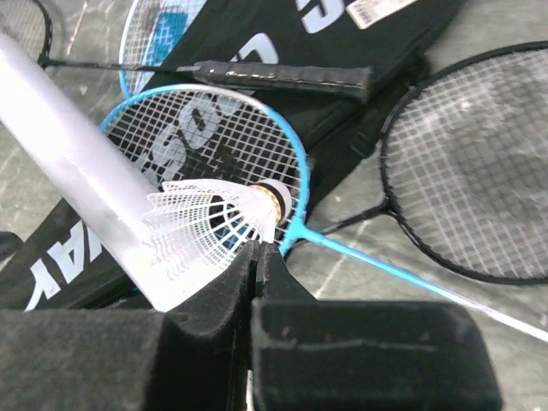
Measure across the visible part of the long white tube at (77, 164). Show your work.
Actual span ≈ 5.8 cm
Opposite edges: (55, 184), (108, 140)
Span in pixels = √((108 − 55)² + (184 − 140)²) = 69 px
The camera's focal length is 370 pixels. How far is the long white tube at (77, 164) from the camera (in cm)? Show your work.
Depth = focal length × actual span ÷ span in pixels = 370 × 5.8 ÷ 69 = 31.1 cm
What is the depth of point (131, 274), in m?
0.30
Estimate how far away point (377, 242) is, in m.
0.33
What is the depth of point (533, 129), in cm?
31.1
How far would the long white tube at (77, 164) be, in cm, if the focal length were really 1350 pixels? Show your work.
Depth = focal length × actual span ÷ span in pixels = 1350 × 5.8 ÷ 69 = 113.5 cm
